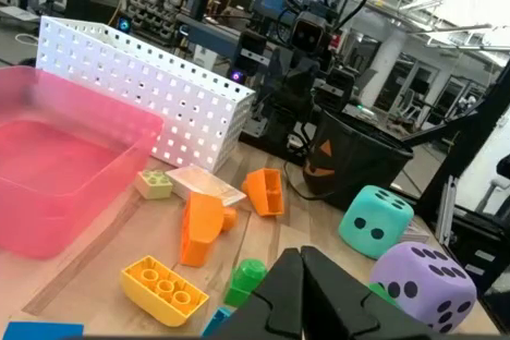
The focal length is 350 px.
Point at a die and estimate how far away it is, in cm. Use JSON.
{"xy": [425, 281], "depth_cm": 34.4}
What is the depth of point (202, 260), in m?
0.341
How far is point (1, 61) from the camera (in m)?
3.009
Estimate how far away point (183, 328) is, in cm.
27.4
